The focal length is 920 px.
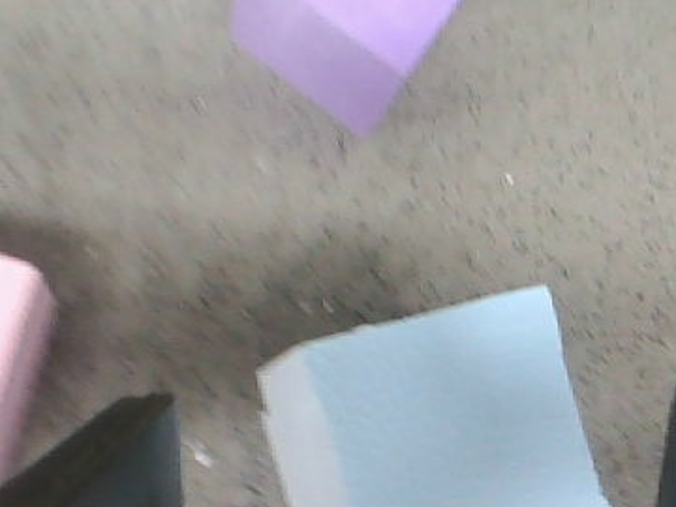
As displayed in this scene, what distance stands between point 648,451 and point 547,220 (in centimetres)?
9.3

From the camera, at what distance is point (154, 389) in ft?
0.99

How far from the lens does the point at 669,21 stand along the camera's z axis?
372 mm

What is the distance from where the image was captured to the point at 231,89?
327 millimetres

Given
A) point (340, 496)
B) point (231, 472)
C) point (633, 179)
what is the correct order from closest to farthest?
point (340, 496) → point (231, 472) → point (633, 179)

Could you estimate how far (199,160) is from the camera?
320 millimetres

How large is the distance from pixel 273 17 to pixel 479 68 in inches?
3.68

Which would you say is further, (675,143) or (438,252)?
(675,143)

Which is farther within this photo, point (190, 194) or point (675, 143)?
point (675, 143)

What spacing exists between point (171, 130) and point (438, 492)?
0.18 meters

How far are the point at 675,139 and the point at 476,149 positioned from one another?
0.283 ft

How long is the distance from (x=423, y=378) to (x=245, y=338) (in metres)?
0.13

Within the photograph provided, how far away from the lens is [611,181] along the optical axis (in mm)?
351

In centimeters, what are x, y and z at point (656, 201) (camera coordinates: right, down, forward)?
(12.5, -2.0, 35.3)

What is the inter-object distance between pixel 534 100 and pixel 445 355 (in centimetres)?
18.4

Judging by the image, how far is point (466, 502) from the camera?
0.625 ft

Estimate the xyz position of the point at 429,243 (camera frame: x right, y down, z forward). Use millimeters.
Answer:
(33, -4, 331)

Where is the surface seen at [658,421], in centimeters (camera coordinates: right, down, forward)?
(11.8, 6.2, 33.4)

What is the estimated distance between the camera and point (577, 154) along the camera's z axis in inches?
13.80

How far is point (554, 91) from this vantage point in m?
0.35

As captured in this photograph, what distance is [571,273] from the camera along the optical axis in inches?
13.38

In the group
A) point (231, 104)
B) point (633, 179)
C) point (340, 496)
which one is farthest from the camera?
point (633, 179)

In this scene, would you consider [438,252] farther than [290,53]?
Yes
